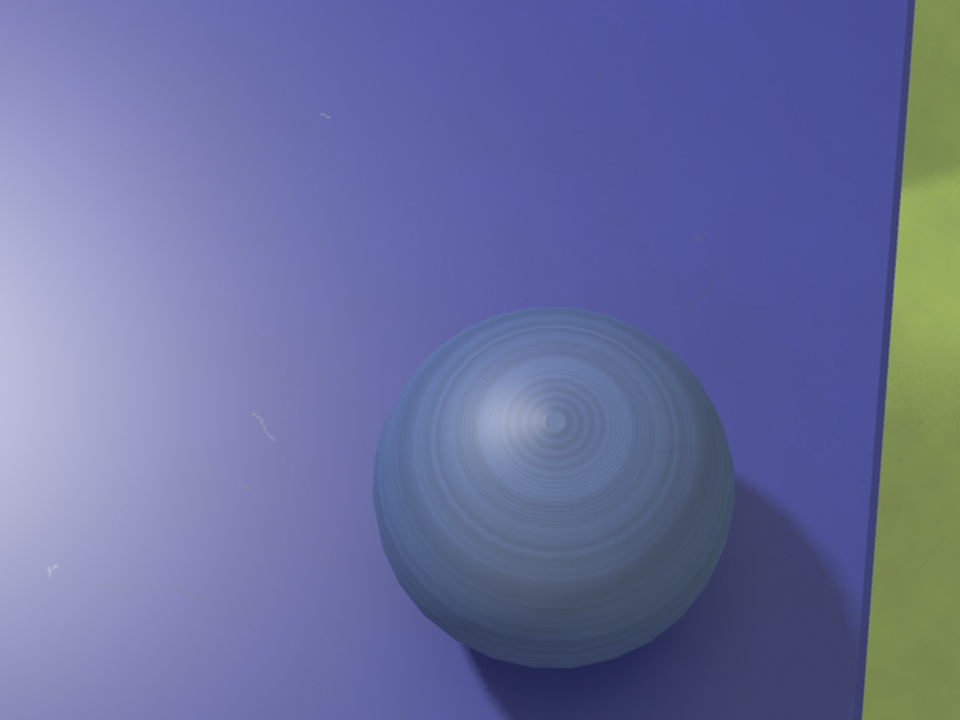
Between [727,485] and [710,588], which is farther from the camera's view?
[710,588]

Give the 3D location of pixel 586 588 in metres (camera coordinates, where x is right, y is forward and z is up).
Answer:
(0.018, 0.323, -0.039)

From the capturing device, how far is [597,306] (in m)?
0.403

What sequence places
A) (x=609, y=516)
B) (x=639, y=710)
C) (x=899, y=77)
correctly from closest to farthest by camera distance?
(x=609, y=516)
(x=639, y=710)
(x=899, y=77)

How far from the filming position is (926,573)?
45.54 inches

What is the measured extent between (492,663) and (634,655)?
2.8cm

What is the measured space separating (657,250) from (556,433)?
9.8 centimetres

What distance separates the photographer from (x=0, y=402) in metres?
0.398

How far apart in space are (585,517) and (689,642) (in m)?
0.067

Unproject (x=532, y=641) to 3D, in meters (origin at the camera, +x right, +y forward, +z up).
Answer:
(0.009, 0.332, -0.049)

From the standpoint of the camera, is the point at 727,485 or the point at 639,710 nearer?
the point at 727,485

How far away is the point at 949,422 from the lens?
3.918 ft

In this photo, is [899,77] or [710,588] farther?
[899,77]

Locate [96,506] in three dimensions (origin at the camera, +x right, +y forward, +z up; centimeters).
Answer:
(-7.8, 38.8, -3.0)

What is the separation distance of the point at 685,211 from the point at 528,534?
0.116 m

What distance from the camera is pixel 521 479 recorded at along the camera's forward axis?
320 millimetres

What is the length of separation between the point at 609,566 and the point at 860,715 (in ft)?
0.257

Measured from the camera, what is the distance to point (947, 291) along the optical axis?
1229 mm

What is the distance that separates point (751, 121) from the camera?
16.53 inches

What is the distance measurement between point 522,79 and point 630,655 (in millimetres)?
133

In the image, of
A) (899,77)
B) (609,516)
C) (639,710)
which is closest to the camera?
(609,516)

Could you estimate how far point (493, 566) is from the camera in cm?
32.3

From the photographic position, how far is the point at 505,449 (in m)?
0.321
